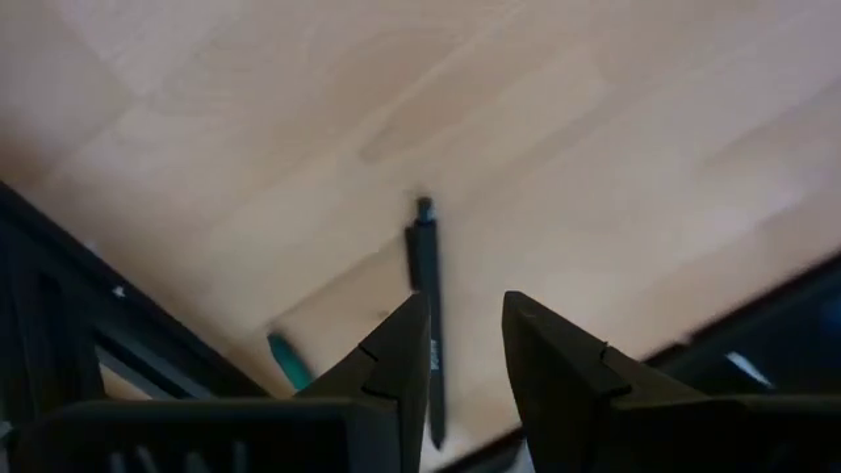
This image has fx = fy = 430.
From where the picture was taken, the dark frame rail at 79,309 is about 14.5 cm away.
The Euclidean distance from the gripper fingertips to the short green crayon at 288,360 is 11.6 cm.
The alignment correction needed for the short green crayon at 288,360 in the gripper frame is 7.2 cm to the left and 6.2 cm down.
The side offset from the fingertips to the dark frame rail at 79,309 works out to 12.9 cm to the left.
